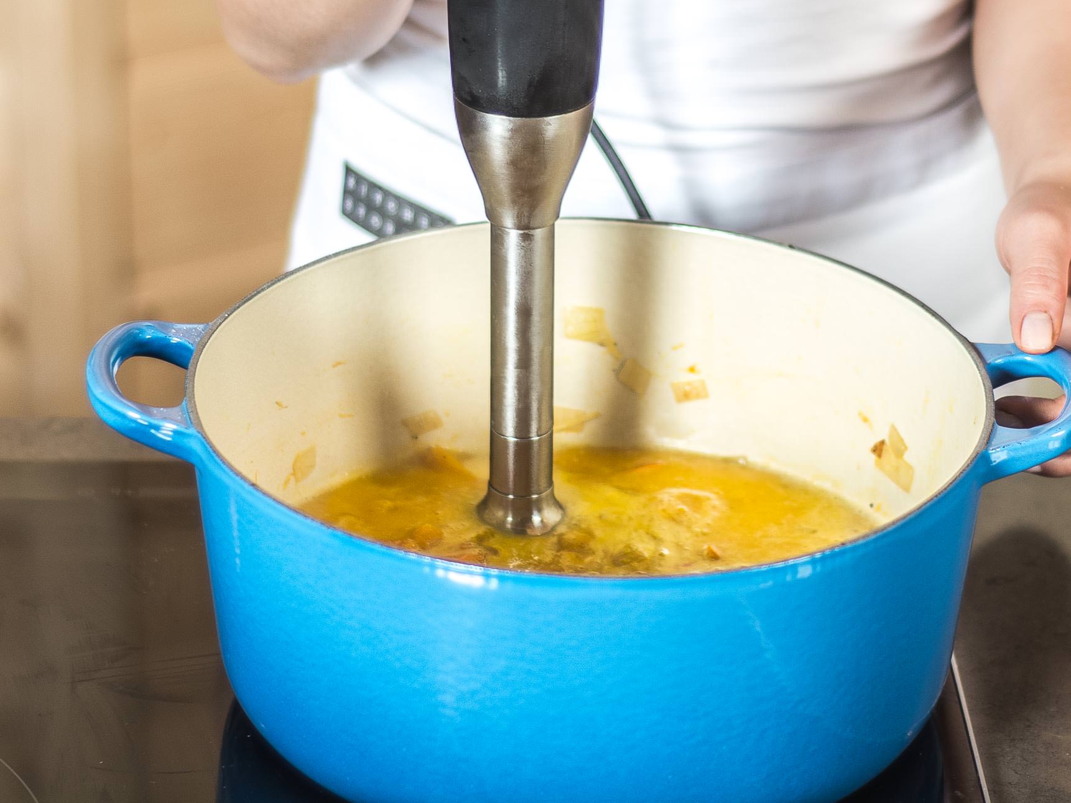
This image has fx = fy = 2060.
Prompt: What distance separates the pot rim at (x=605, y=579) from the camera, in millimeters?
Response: 570 mm.

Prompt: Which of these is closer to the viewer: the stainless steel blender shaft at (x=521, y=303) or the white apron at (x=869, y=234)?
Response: The stainless steel blender shaft.

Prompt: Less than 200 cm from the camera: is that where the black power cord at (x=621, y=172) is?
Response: Yes.

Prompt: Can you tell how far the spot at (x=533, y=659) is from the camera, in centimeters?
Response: 58.3 cm.

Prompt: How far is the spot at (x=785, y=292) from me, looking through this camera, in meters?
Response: 0.782 m.

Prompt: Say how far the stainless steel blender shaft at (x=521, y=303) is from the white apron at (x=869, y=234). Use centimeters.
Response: 31.3 cm.

